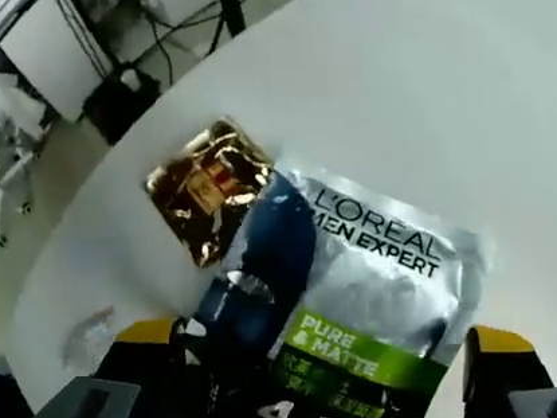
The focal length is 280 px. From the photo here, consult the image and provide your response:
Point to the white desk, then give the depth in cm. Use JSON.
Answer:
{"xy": [521, 89], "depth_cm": 14.2}

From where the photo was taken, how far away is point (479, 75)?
0.490ft

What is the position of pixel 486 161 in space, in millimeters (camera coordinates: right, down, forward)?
(116, -26, 128)

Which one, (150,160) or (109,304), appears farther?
(150,160)

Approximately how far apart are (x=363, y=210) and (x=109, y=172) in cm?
15.6

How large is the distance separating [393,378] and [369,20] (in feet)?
0.774

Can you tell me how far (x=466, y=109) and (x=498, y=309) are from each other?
0.121m

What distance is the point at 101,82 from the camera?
1155mm

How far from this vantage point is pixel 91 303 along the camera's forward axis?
134mm

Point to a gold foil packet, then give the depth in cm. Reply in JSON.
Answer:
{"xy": [206, 187], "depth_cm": 14.5}

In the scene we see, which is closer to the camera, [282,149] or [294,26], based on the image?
[282,149]

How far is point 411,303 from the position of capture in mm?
110

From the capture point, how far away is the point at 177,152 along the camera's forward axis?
0.156m

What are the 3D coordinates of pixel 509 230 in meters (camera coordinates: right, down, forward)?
(0.120, 0.013, 0.113)

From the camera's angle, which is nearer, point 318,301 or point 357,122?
point 318,301

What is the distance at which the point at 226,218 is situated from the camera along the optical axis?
0.138 metres

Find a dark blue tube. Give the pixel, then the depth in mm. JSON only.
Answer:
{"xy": [261, 270], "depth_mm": 125}

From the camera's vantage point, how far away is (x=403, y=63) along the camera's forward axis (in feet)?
0.521

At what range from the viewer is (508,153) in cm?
12.7

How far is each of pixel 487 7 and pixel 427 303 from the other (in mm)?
306
